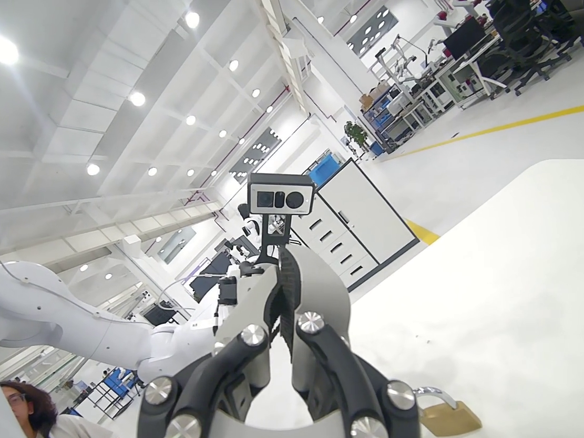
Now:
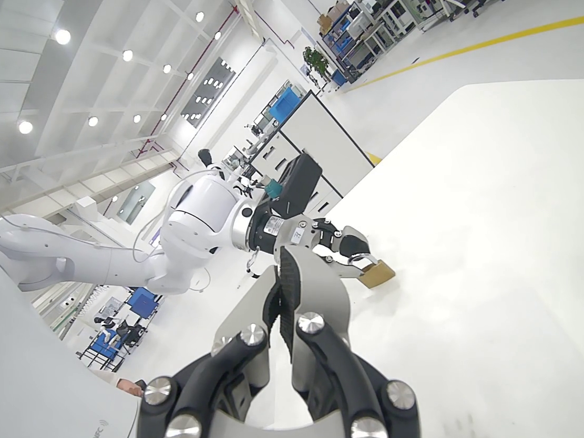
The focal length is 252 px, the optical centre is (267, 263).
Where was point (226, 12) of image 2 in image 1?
[279, 90]
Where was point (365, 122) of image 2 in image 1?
[405, 190]
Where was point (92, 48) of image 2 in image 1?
[162, 111]
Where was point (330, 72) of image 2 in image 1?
[369, 143]
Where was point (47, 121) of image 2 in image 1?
[112, 167]
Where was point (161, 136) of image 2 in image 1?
[209, 189]
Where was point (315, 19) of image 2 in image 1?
[357, 98]
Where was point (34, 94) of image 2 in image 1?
[104, 143]
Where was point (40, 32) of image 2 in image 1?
[119, 93]
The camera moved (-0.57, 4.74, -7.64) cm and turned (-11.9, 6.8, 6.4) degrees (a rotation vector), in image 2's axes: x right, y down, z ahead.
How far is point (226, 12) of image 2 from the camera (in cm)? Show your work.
Match in image 1: (279, 90)
Lens distortion: too large to triangulate
Estimated depth ≈ 515.1 cm
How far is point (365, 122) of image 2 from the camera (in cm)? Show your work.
Match in image 1: (405, 190)
Lens distortion: small
With the camera's turn undone = (405, 190) rotated by (11.9, -6.8, -6.4) degrees = (367, 120)
Parallax in x = 367 - 365 = 2 px, too small to triangulate
Estimated depth ≈ 343.9 cm
